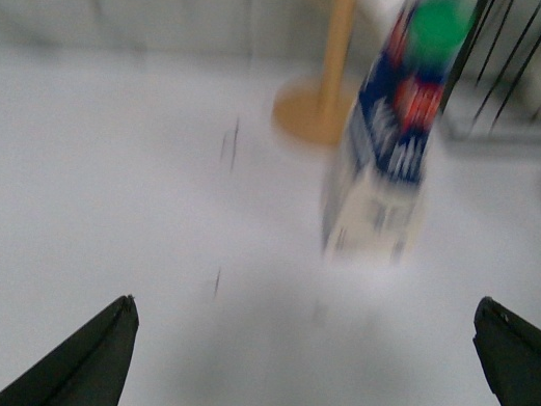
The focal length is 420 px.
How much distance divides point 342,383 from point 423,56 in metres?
0.22

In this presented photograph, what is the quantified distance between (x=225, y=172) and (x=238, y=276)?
127 mm

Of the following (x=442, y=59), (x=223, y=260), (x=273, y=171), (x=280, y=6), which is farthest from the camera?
(x=280, y=6)

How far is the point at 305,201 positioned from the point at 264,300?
0.12 meters

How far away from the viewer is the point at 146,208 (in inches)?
15.67

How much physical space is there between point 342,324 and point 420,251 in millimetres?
105

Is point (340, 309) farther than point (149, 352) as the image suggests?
Yes

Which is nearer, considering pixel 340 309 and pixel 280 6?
pixel 340 309

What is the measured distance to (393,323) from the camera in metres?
0.33

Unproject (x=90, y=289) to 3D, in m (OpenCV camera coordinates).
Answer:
(-0.149, 0.072, 0.337)

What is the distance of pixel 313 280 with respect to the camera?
1.145ft

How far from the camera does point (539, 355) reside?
0.261 ft

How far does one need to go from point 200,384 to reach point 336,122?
309 mm

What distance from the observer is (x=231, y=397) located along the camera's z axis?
0.927 feet

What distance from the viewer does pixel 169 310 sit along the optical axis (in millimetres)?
326

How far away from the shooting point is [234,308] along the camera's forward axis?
329 mm

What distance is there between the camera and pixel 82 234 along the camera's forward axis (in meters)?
0.38

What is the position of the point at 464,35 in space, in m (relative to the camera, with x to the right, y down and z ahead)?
(0.103, -0.089, 0.223)

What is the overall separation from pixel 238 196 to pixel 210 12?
24.4cm

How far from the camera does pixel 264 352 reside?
30.5 cm

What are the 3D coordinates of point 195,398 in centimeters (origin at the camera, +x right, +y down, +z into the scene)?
(-5.2, 13.5, 28.1)

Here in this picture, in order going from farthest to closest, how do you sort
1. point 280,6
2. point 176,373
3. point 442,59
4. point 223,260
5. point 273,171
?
point 280,6, point 273,171, point 223,260, point 176,373, point 442,59
